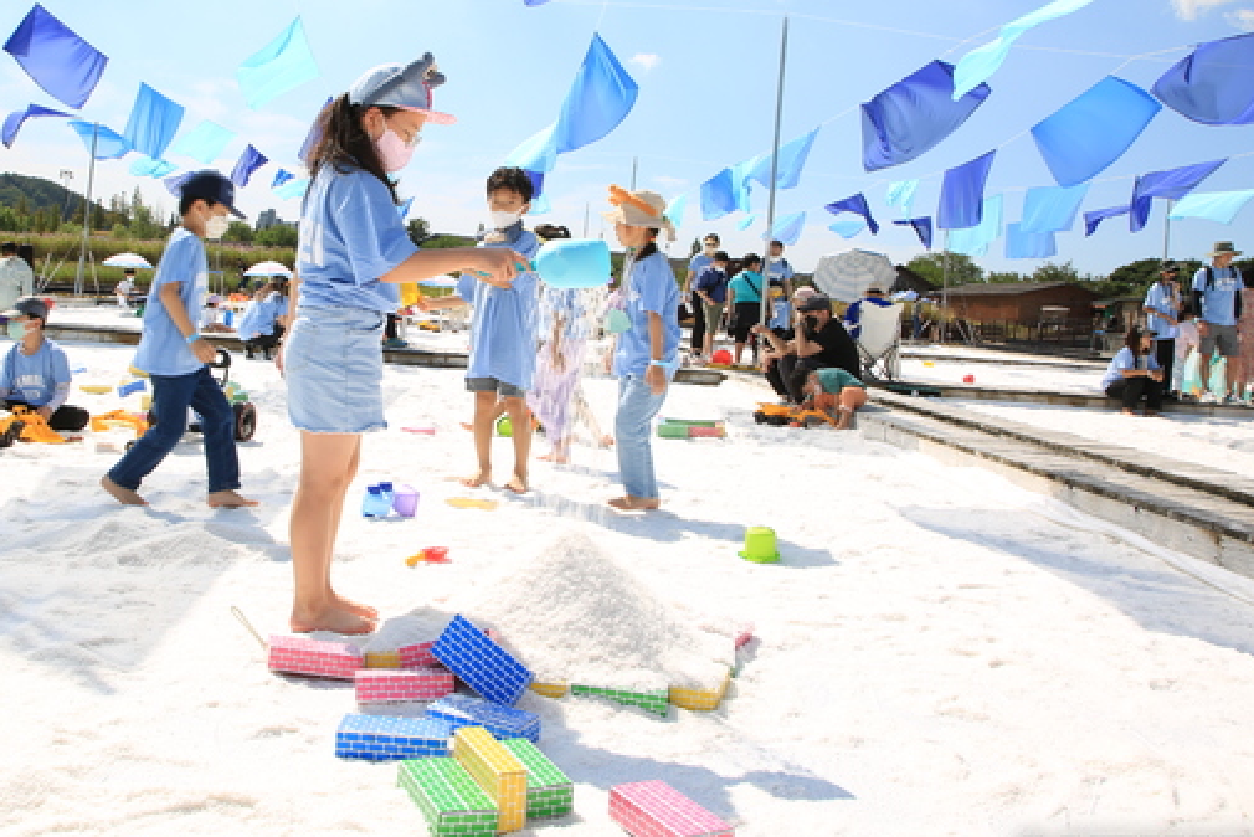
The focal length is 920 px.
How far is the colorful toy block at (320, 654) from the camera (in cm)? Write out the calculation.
Opposite edges: (266, 651), (363, 663)
True size ≈ 27.9 cm
Apparent size = √((363 − 266)² + (663 − 651)²) = 98 px
Depth = focal length × true size / apparent size = 920 × 27.9 / 98 = 261.9 cm
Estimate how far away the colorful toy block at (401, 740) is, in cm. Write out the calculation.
Opposite edges: (336, 735), (449, 740)
True size ≈ 27.2 cm
Apparent size = √((449 − 336)² + (740 − 735)²) = 113 px
Depth = focal length × true size / apparent size = 920 × 27.2 / 113 = 221.5 cm
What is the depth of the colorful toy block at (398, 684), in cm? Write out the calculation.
Opposite edges: (355, 686), (455, 682)
True size ≈ 27.7 cm
Apparent size = √((455 − 355)² + (686 − 682)²) = 100 px
Depth = focal length × true size / apparent size = 920 × 27.7 / 100 = 254.8 cm
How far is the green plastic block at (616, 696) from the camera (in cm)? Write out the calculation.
Opposite edges: (571, 694), (670, 704)
True size ≈ 28.0 cm
Apparent size = √((670 − 571)² + (704 − 694)²) = 100 px
Depth = focal length × true size / apparent size = 920 × 28.0 / 100 = 257.6 cm
